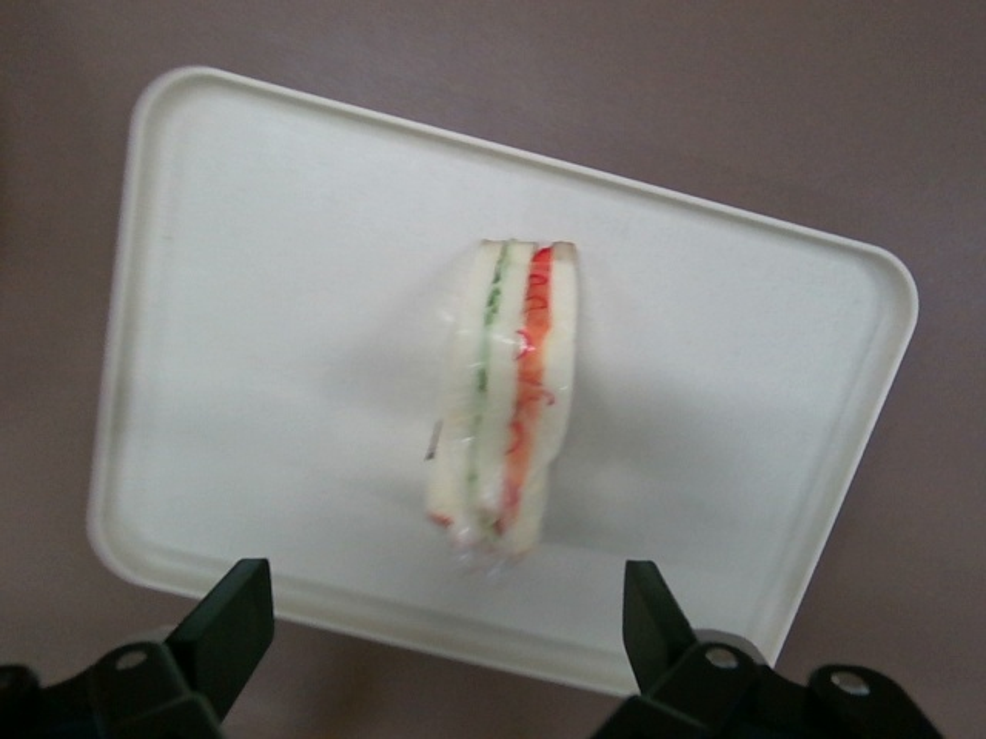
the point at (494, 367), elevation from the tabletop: 68 millimetres
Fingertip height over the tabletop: 152 millimetres
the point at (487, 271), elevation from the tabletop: 43 millimetres
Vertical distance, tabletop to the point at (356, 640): 0 millimetres
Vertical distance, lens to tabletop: 300 millimetres
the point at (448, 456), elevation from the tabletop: 60 millimetres
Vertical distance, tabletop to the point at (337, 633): 0 millimetres
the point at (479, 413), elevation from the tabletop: 66 millimetres
